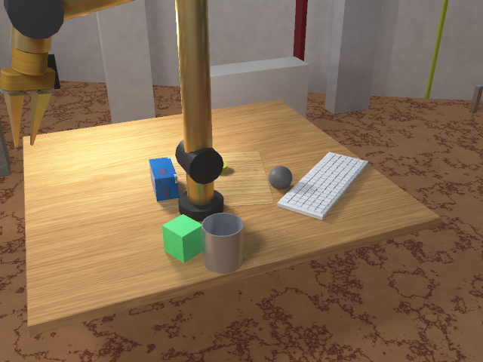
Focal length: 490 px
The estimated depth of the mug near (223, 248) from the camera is 1.0 metres.
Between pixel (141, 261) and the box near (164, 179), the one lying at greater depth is the box near (164, 179).
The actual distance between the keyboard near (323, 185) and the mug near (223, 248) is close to 0.4 metres.
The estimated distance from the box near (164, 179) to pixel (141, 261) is 0.3 metres.
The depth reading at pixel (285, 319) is 1.8 metres.
